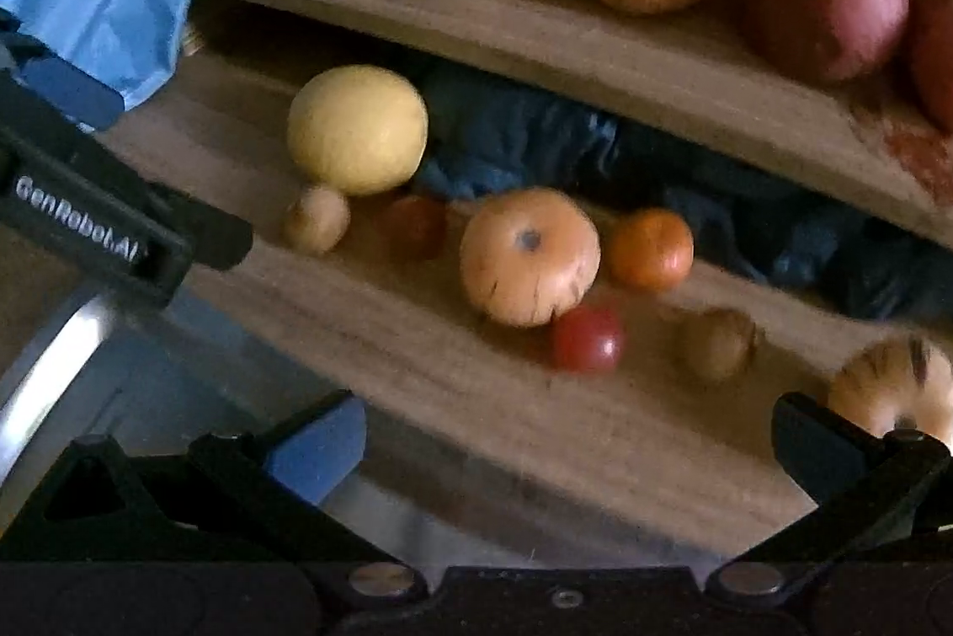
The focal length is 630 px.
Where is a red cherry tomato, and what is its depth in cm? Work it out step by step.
Pixel: (586, 336)
Edges: (551, 339), (625, 339)
Apparent size = 625 - 551 = 74 px
Actual size ≈ 2.4 cm
Distance = focal length × actual size / apparent size = 630 × 2.4 / 74 = 20.4 cm
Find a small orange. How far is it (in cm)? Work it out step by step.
Pixel: (652, 248)
Edges: (641, 289), (659, 209)
Apparent size = √((659 - 641)² + (289 - 209)²) = 82 px
Actual size ≈ 2.9 cm
Distance = focal length × actual size / apparent size = 630 × 2.9 / 82 = 22.3 cm
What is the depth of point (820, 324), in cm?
22.9
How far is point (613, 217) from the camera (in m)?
0.26
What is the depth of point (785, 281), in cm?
23.5
